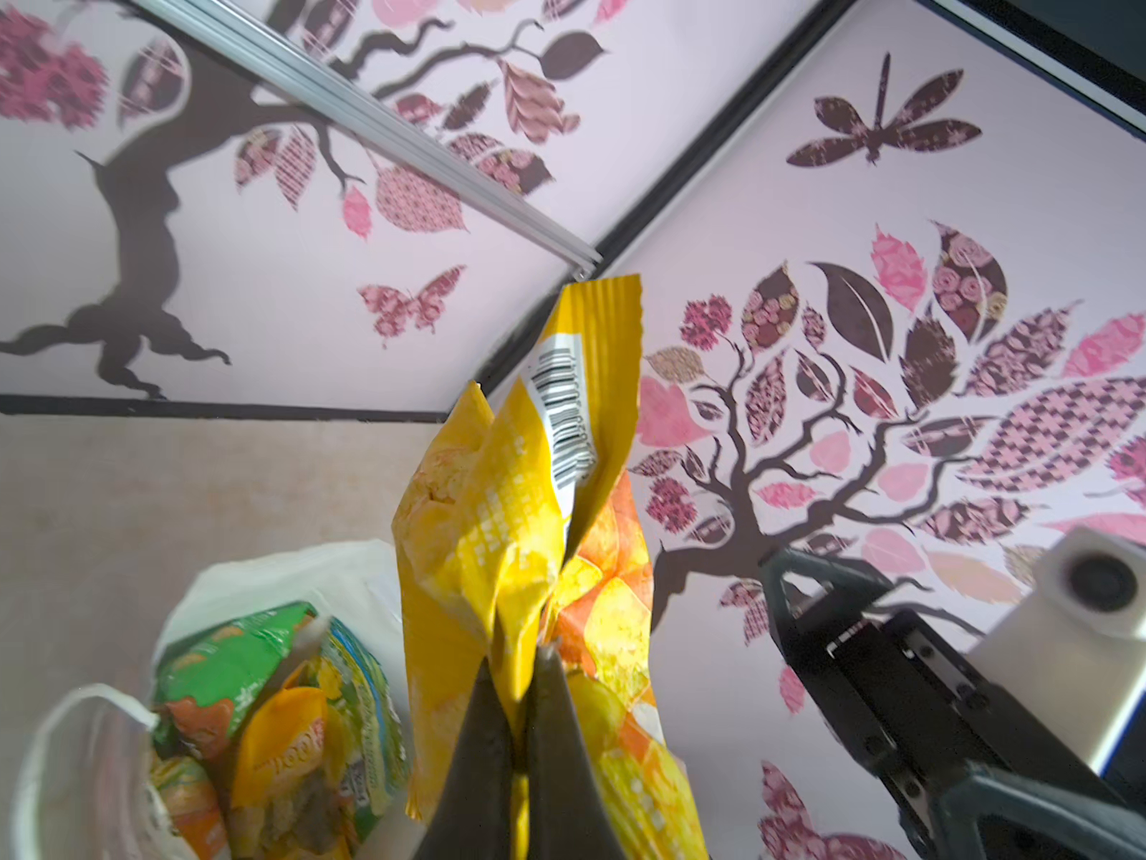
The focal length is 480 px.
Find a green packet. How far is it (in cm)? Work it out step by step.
Position in the image: (211, 682)
Opposite edges: (196, 642), (263, 687)
Size in the image = √((263 − 196)² + (687 − 642)²) = 81 px
Real size ≈ 5.6 cm
Distance from the camera = focal length × real size ÷ size in the image = 480 × 5.6 ÷ 81 = 33.2 cm
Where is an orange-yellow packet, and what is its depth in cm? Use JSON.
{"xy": [521, 553], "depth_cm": 8.3}
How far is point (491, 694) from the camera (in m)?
0.079
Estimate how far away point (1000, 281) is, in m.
0.586
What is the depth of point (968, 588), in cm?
59.0
